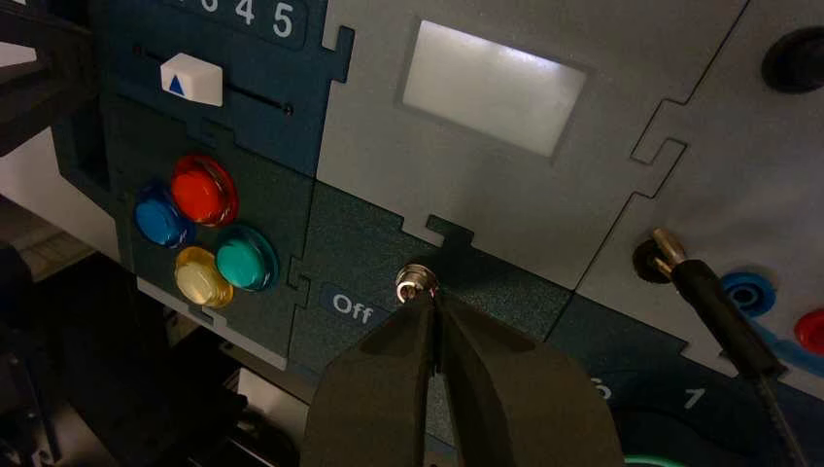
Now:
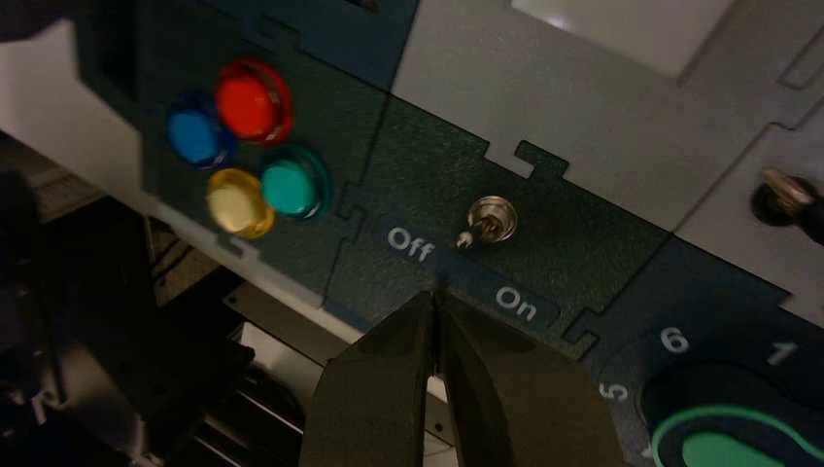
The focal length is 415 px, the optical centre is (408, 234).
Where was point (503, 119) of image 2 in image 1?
[412, 197]
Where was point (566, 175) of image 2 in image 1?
[473, 243]
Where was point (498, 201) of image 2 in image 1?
[420, 269]
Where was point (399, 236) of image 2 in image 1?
[342, 302]
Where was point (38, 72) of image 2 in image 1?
[40, 159]
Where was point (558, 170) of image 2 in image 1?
[465, 239]
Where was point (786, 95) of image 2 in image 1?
[639, 170]
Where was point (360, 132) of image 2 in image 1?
[296, 213]
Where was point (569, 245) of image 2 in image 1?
[488, 305]
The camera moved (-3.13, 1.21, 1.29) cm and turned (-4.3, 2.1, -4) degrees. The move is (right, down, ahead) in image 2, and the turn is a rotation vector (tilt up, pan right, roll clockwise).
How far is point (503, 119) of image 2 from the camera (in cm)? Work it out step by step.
In image 1: (412, 197)
Lens distortion: small
Corrected for the turn = (412, 197) rotated by (4.3, -2.1, 4) degrees = (400, 165)
Disparity in x = 400 - 503 = -103 px
Pixels from centre = 400 - 408 = -8 px
Depth = (focal length · move right - pixels from centre · move ahead) / disparity = (415 · (-3.13) - (-8) · 1.29) / (-103) = (-1298.95 - (-10.32)) / (-103) = -1288.63 / (-103) = 12.5 cm
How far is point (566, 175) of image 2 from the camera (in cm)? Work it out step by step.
In image 1: (473, 243)
Lens distortion: small
Corrected for the turn = (473, 243) rotated by (4.3, -2.1, 4) degrees = (458, 216)
Disparity in x = 458 - 566 = -108 px
Pixels from centre = 458 - 408 = 50 px
Depth = (focal length · move right - pixels from centre · move ahead) / disparity = (415 · (-3.13) - 50 · 1.29) / (-108) = (-1298.95 - 64.5) / (-108) = -1363.45 / (-108) = 12.6 cm
